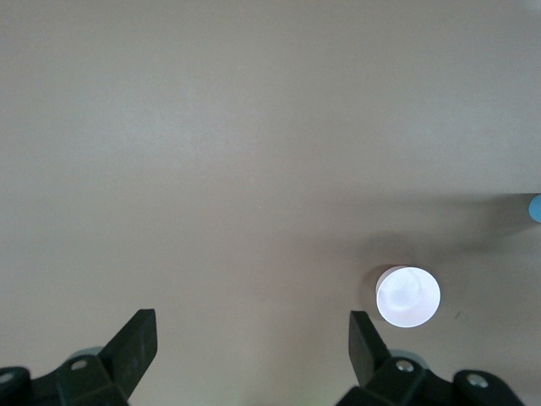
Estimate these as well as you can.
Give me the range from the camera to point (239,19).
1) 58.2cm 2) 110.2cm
1
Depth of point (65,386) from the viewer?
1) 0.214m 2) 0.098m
2
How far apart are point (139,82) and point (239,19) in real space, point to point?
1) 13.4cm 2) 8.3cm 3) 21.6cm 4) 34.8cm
3
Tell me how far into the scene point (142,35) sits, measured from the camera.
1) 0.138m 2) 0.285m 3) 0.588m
3
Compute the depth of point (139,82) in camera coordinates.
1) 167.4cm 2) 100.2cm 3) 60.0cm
3
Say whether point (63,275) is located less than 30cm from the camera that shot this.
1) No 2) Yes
1
